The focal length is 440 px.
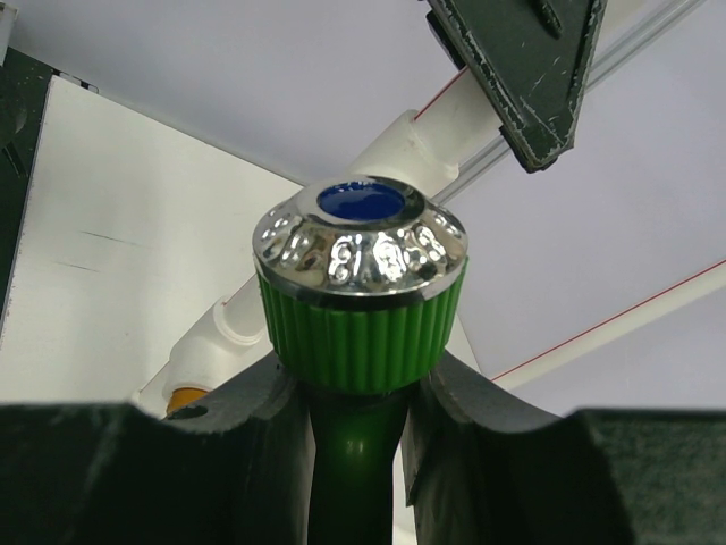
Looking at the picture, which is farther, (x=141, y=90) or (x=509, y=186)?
(x=509, y=186)

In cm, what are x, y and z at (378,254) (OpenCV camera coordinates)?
(0.2, -0.4, 7.7)

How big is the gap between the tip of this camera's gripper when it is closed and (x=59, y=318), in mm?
323

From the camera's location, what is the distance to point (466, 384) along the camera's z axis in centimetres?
8.9

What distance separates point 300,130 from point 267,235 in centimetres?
67.9

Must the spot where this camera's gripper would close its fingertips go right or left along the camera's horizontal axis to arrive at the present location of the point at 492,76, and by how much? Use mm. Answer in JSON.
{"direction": "right", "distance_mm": 41}

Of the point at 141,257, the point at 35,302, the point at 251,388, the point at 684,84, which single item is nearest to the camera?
the point at 251,388

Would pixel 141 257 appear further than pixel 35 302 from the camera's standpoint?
Yes

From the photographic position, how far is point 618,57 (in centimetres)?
73.4

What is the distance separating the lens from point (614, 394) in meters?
0.660

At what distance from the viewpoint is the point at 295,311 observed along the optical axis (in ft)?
0.255

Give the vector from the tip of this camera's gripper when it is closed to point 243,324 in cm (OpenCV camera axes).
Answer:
(-6.9, 0.9, 10.7)

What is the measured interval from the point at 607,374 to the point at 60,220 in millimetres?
732

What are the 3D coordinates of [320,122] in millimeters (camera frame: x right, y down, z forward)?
(-71, -253, 715)

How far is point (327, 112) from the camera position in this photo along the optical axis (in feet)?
2.309

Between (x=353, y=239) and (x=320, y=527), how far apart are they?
7.1 cm

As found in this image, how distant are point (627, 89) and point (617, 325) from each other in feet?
1.599

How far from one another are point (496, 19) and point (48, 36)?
1.976 ft

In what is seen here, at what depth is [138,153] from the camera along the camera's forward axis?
517mm

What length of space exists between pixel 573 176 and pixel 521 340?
29.8 centimetres

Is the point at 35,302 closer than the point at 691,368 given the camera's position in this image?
Yes

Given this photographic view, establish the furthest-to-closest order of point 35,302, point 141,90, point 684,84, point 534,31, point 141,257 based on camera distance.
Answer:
point 684,84 → point 141,90 → point 141,257 → point 35,302 → point 534,31

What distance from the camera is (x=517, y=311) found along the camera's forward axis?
78.6cm

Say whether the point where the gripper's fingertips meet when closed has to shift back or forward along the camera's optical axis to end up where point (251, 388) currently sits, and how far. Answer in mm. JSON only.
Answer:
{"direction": "back", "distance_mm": 63}

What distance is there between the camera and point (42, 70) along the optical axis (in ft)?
1.622

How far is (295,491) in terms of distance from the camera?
8.1 cm

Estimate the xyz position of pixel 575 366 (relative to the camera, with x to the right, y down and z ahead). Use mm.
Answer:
(338, 140, 703)
